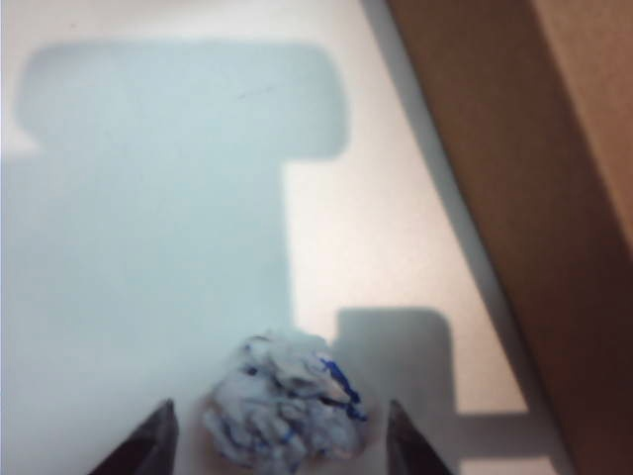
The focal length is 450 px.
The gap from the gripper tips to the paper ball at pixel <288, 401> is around 0.8 inches.
